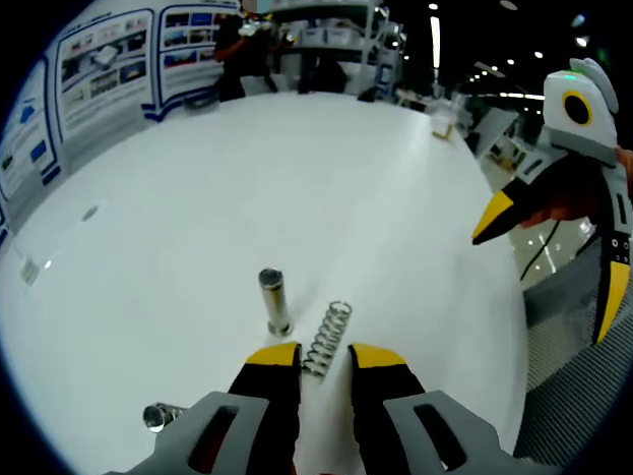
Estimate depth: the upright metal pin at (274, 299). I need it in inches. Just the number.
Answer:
3.9
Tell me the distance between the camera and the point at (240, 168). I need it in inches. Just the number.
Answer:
11.6
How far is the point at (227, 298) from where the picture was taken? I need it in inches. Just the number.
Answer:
5.7
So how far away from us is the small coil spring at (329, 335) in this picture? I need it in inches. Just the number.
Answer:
5.1
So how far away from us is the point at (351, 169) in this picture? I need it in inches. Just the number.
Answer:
12.2
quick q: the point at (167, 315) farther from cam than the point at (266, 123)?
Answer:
no
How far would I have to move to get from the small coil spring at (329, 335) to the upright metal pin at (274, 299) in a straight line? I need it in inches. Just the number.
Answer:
2.1
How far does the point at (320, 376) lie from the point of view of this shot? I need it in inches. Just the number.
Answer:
4.3
